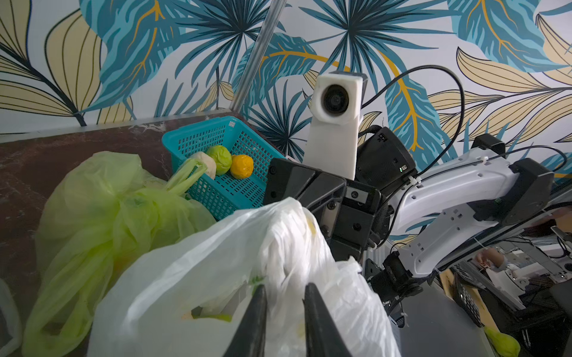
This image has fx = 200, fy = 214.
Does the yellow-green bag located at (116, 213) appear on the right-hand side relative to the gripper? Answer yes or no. no
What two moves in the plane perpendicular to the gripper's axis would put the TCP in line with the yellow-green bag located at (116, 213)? left: 18.9 centimetres, down: 4.7 centimetres
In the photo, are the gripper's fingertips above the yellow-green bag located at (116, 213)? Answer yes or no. no
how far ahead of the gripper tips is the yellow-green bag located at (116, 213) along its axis about 12.0 centimetres
